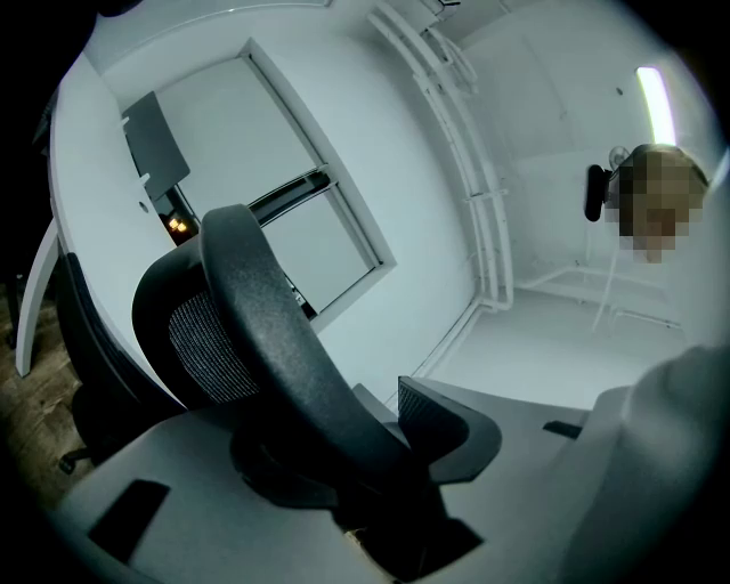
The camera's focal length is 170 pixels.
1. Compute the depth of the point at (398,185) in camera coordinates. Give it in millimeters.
1120 mm
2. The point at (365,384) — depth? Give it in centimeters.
126.3 cm
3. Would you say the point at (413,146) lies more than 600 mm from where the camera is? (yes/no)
Yes
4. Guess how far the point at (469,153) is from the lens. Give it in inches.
42.1 in
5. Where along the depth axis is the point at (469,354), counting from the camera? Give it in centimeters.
168.9 cm
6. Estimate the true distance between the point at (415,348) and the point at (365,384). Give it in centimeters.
55.7 cm
